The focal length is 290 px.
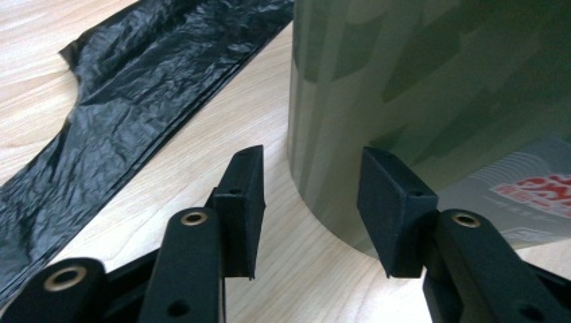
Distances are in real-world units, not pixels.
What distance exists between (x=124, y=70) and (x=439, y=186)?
0.230 metres

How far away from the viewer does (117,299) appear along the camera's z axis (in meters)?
0.060

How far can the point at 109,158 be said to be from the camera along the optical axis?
19.8 centimetres

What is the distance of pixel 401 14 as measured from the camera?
0.077m

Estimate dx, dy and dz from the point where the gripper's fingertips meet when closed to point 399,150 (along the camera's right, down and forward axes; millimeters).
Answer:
(27, -11, -20)

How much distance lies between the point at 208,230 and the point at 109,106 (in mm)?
191

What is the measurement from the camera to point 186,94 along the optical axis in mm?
233

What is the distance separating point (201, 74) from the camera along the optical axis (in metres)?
0.245

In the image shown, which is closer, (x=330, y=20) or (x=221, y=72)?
(x=330, y=20)

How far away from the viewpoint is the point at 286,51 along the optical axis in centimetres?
27.4

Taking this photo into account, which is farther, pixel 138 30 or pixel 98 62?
pixel 138 30

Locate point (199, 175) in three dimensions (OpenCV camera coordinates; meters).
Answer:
(-0.058, 0.009, 0.199)

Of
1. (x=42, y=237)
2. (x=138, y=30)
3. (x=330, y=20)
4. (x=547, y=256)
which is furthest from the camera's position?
(x=138, y=30)

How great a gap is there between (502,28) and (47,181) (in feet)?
0.781

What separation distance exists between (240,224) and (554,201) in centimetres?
10.6

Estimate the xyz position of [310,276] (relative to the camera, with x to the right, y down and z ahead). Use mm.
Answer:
(15, 68, 173)

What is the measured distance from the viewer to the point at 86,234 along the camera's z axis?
17.2cm

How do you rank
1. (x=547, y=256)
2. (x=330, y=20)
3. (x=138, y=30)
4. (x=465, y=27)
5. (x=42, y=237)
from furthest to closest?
1. (x=138, y=30)
2. (x=547, y=256)
3. (x=42, y=237)
4. (x=330, y=20)
5. (x=465, y=27)

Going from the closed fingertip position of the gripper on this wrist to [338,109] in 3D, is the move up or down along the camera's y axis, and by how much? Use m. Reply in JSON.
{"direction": "up", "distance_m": 0.026}

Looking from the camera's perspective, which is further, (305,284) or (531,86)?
(305,284)

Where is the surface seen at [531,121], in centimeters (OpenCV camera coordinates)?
(6.7, -1.1, 7.9)

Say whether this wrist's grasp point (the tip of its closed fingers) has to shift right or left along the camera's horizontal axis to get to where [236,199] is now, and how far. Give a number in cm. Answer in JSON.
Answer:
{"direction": "left", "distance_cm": 2.2}

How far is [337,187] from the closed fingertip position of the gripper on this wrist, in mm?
41

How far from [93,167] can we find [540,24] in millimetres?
227

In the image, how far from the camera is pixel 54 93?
222 mm

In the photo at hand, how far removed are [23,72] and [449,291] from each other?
1.019 ft

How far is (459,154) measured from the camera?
0.097m
